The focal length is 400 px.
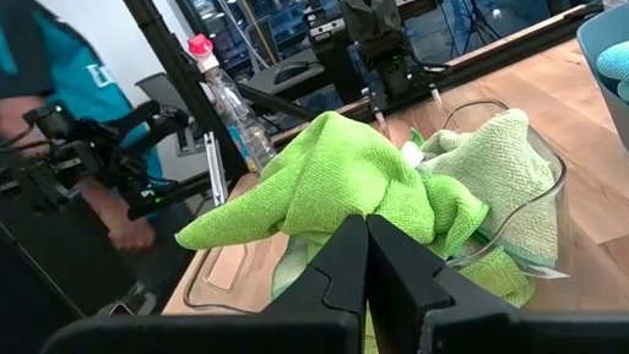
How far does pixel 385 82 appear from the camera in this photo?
727 mm

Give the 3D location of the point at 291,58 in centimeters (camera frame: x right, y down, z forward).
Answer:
(-8.7, -45.2, 149.9)

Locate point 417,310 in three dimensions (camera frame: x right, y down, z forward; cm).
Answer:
(1.6, 2.0, 6.0)

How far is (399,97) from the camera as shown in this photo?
73.5cm

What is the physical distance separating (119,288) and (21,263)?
596 millimetres

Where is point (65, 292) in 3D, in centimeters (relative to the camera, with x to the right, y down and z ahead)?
(-135.9, 62.8, 223.9)

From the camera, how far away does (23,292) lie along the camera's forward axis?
80.60 inches

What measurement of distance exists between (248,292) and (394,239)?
1.275ft

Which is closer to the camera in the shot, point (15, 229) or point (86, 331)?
point (86, 331)

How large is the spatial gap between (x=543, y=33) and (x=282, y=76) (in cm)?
76.2

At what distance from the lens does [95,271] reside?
2.428 metres

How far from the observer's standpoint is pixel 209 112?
778 millimetres

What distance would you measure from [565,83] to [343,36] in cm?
31.6

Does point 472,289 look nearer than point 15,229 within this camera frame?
Yes

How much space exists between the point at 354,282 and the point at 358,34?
0.516 meters

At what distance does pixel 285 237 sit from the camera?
517 mm

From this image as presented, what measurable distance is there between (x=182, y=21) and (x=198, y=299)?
3.782 m

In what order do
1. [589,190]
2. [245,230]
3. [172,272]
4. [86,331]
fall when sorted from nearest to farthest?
[86,331]
[245,230]
[589,190]
[172,272]

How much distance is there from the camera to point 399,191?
24.5 cm

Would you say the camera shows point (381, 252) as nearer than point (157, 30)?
Yes

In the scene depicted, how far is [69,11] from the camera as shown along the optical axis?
2.527 m

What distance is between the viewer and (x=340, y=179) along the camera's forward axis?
0.788ft

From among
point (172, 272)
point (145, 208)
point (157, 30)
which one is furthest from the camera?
point (145, 208)
